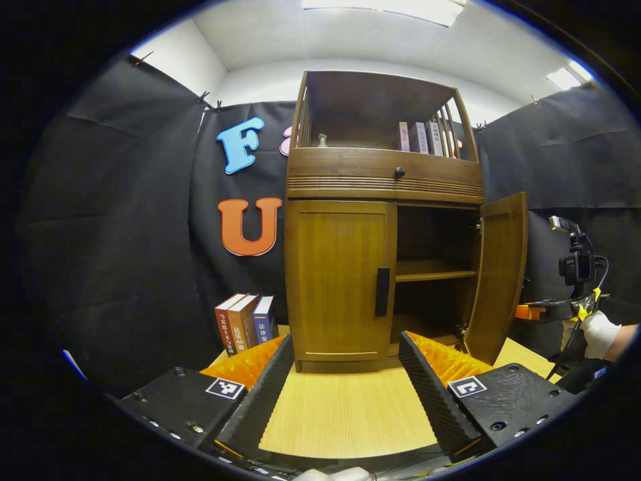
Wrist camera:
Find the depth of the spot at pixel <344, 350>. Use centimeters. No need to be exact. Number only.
54
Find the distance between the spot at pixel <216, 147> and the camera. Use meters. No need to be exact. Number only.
0.94
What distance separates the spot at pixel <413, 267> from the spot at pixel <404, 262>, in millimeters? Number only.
101
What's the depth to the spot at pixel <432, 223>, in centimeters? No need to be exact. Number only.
84
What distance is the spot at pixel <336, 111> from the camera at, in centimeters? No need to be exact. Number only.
77
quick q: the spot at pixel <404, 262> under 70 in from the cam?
yes
